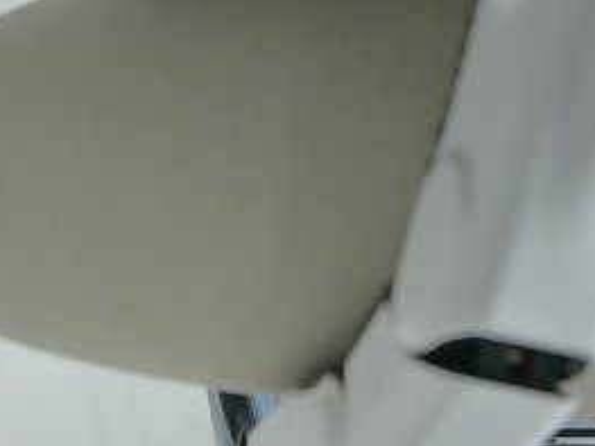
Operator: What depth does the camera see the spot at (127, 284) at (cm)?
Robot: approximately 13 cm
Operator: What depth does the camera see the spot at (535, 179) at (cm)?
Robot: approximately 9 cm
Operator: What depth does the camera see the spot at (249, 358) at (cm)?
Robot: approximately 13 cm
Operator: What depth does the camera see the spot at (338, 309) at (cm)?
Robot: approximately 12 cm
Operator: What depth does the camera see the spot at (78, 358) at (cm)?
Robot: approximately 15 cm
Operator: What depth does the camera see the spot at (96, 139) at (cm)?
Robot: approximately 13 cm
